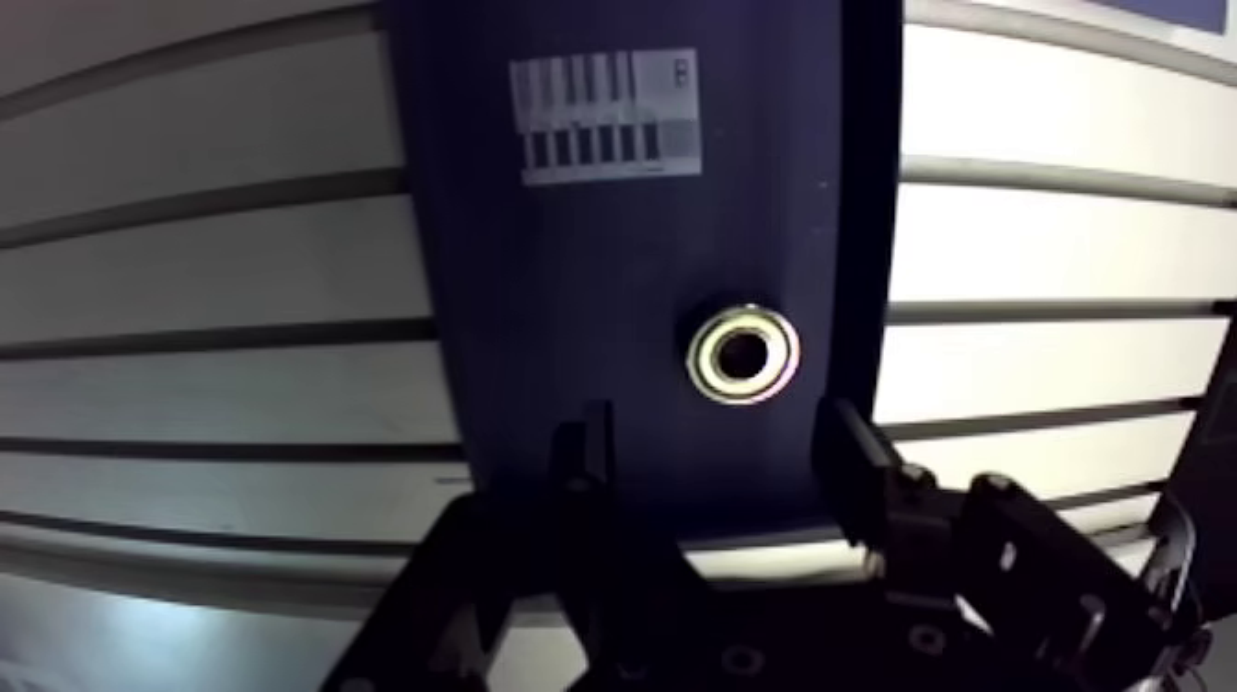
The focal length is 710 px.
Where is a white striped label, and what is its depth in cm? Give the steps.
Position in the image: (608, 115)
Edges: (514, 122), (698, 110)
Size in the image = √((698 - 514)² + (122 - 110)²) = 184 px
Physical size ≈ 5.0 cm
Distance = focal length × physical size / size in the image = 710 × 5.0 / 184 = 19.3 cm
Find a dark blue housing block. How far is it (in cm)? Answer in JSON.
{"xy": [551, 276], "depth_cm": 20.8}
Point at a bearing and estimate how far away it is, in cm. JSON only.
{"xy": [744, 354], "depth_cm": 21.7}
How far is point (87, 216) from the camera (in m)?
0.205
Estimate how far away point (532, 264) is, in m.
0.206
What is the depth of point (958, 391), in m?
0.237
